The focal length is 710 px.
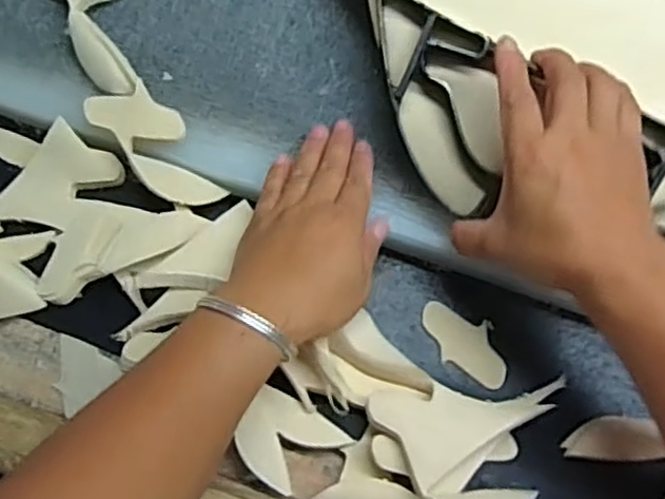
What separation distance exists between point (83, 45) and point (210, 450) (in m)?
0.315

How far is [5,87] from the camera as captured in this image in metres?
0.513

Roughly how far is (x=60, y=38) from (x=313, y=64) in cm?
19.5

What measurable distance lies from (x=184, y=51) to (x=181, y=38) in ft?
0.038

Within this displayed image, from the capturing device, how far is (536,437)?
0.478 meters

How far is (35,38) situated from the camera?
53.0 cm

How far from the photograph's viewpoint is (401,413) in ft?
1.465

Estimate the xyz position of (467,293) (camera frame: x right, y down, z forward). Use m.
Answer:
(0.097, 0.032, 0.518)

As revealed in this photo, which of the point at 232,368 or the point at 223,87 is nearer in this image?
the point at 232,368

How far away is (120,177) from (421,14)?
246mm

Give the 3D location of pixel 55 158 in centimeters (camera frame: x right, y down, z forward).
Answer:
(-20.3, -6.6, 51.0)

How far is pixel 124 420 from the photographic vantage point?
354mm

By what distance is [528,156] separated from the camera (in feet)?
1.335

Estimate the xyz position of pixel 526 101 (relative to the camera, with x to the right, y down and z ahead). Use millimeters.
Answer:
(111, -85, 413)

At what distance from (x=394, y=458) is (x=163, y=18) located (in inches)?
14.29

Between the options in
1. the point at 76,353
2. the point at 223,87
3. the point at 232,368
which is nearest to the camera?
the point at 232,368

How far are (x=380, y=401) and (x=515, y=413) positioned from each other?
0.085 m

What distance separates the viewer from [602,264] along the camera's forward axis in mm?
387

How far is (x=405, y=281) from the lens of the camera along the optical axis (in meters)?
0.518

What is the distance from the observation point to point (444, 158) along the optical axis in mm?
483

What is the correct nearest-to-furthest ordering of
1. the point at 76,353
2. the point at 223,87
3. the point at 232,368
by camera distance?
the point at 232,368
the point at 76,353
the point at 223,87

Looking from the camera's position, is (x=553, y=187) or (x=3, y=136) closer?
(x=553, y=187)

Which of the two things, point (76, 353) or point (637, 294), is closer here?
point (637, 294)
